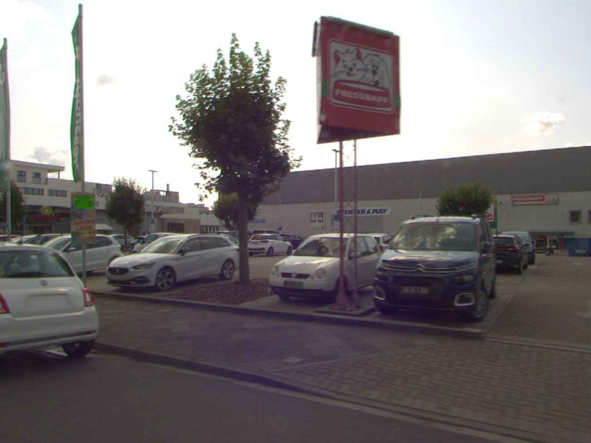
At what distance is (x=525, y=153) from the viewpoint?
187ft

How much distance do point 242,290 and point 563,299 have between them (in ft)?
24.2

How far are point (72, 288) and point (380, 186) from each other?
62.9m

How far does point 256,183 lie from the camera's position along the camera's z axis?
1201cm

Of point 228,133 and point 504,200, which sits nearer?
point 228,133

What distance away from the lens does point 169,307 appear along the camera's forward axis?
9129 mm

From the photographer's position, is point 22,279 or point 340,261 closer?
point 22,279

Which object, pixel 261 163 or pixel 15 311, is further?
pixel 261 163

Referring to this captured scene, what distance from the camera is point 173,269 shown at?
39.5 ft

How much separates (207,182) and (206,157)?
84 cm

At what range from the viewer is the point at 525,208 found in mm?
56906

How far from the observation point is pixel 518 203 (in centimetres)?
5715

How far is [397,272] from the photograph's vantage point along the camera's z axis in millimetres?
7566

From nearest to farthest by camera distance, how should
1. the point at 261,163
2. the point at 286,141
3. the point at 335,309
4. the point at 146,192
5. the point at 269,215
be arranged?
the point at 335,309
the point at 261,163
the point at 286,141
the point at 146,192
the point at 269,215

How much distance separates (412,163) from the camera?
2523 inches

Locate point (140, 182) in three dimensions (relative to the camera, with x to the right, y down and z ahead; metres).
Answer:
(-13.68, -3.32, 38.60)

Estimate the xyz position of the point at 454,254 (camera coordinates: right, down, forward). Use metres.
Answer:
(2.69, 0.54, 7.61)

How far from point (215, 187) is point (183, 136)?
1.64m

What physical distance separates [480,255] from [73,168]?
1009 centimetres

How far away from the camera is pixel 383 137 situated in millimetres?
8717

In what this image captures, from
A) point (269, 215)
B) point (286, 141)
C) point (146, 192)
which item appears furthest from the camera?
point (269, 215)

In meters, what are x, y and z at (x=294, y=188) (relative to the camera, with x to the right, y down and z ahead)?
(-0.22, -5.21, 73.72)

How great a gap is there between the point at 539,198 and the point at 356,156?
55621mm
